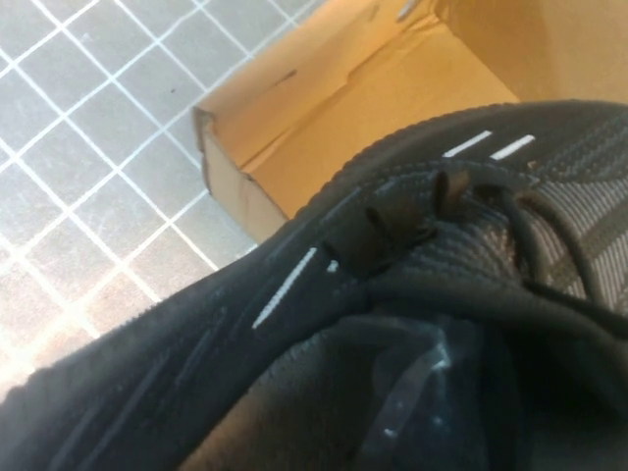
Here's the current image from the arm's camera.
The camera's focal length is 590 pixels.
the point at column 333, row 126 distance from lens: 39.5 centimetres
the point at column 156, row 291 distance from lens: 36.6 centimetres
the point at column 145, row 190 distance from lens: 37.7 centimetres
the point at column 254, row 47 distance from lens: 40.6 centimetres
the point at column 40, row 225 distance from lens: 36.6 centimetres
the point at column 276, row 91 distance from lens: 29.8 centimetres
